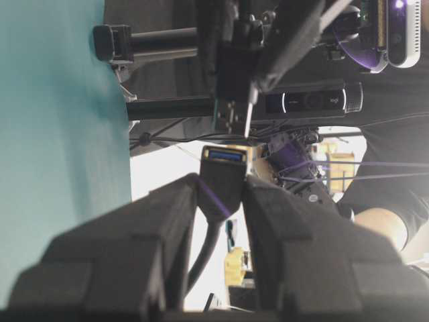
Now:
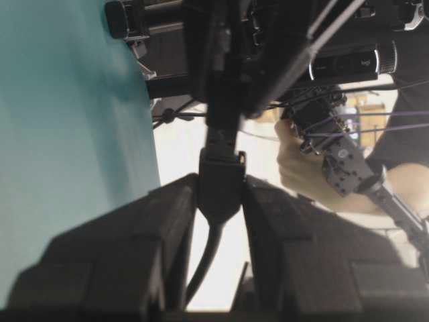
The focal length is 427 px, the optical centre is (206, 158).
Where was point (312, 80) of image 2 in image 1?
[285, 112]
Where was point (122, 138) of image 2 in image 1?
[98, 155]
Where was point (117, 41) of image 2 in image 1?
[102, 63]
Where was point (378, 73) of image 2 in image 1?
[345, 110]
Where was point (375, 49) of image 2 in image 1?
[343, 89]
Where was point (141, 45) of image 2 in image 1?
[124, 70]
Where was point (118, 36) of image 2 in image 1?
[103, 58]
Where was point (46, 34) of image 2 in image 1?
[35, 47]
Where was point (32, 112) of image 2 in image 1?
[13, 117]
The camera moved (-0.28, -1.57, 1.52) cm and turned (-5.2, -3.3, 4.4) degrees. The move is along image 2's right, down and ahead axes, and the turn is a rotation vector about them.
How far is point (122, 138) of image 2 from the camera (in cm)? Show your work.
Match in image 1: (98, 155)
Lens distortion: small
With the camera's turn undone = (98, 155) rotated by (5.2, 3.3, -4.4) degrees = (122, 124)
Disparity in y = 124 - 138 = -14 px
Pixels from centre = 124 - 158 = -34 px
Depth = (focal length * move down - pixels from centre * move ahead) / disparity = (427 * (-1.57) - (-34) * 1.52) / (-14) = (-670.39 - (-51.68)) / (-14) = -618.71 / (-14) = 44.2 cm
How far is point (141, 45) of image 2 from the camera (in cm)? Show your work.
Match in image 1: (124, 70)
Lens distortion: small
With the camera's turn undone = (124, 70) rotated by (5.2, 3.3, -4.4) degrees = (140, 36)
Disparity in y = 36 - 45 = -9 px, too small to triangulate
Depth by eye ≈ 50.8 cm
